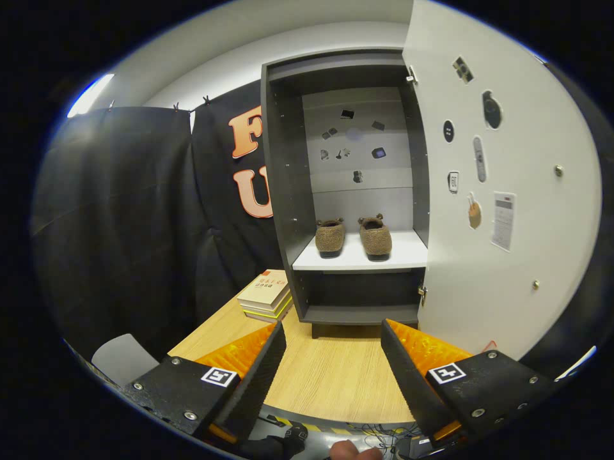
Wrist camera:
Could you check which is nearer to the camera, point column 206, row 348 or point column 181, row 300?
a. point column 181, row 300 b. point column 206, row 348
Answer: b
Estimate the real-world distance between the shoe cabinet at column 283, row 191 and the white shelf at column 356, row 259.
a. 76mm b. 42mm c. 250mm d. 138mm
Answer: c
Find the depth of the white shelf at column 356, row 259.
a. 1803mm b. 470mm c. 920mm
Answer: b
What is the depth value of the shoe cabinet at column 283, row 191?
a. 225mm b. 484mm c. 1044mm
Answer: b
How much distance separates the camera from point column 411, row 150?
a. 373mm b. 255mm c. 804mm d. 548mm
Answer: d
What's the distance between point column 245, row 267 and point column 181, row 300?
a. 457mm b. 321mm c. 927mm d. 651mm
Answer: a
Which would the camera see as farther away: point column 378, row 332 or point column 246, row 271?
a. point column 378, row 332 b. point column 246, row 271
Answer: b
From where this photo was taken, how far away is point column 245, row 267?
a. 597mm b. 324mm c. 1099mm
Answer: c
